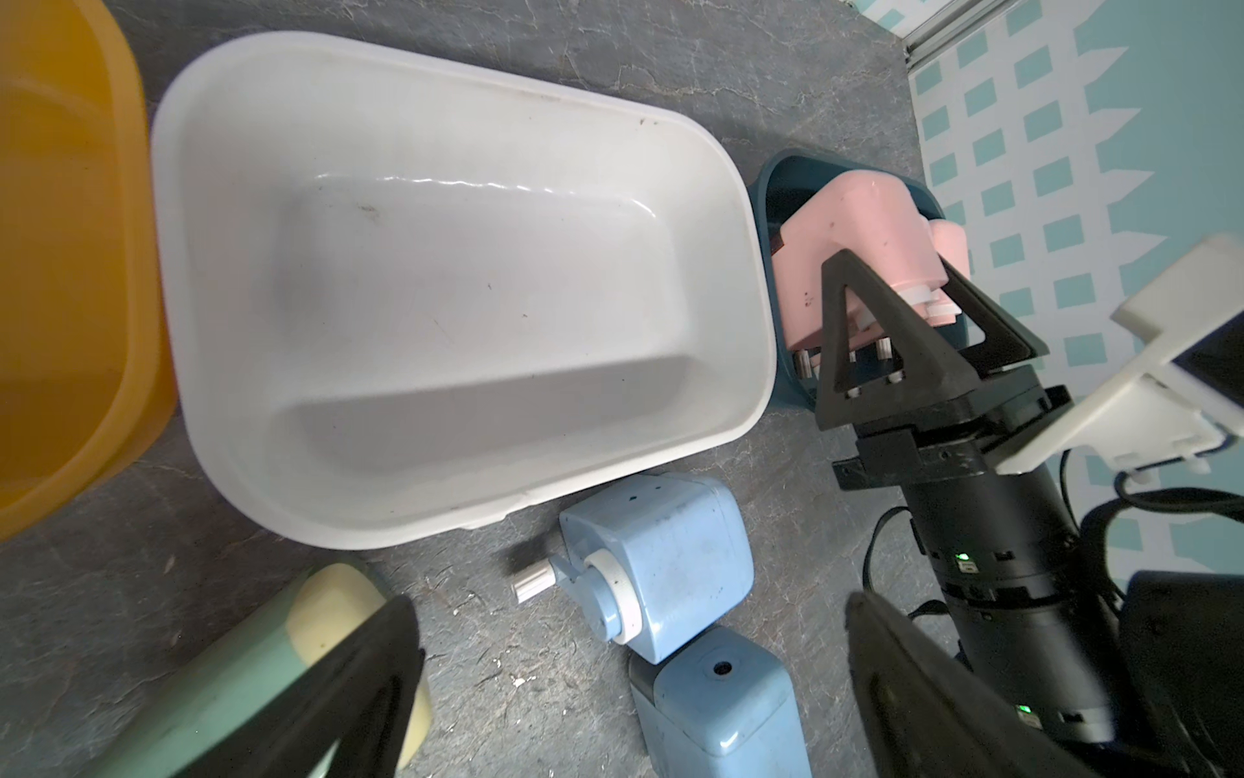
Measured across, the empty white box comes to 16.4 centimetres.
Taking its longest dimension, the empty white box measures about 24.6 centimetres.
The straight-line distance between the empty white box at (202, 377) and the green sharpener at (270, 666) is 7.5 centimetres.
